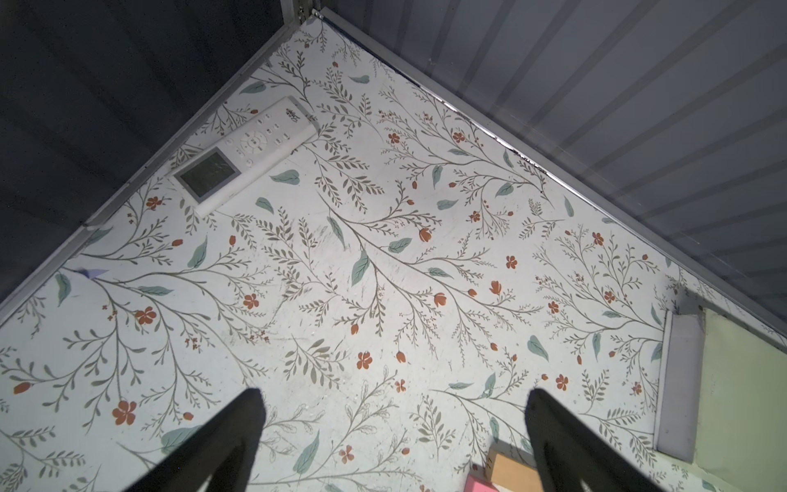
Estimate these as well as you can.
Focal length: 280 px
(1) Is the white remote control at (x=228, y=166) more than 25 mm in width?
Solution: Yes.
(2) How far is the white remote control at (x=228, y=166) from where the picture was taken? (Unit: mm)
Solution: 290 mm.
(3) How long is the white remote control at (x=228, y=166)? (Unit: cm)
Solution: 15 cm.
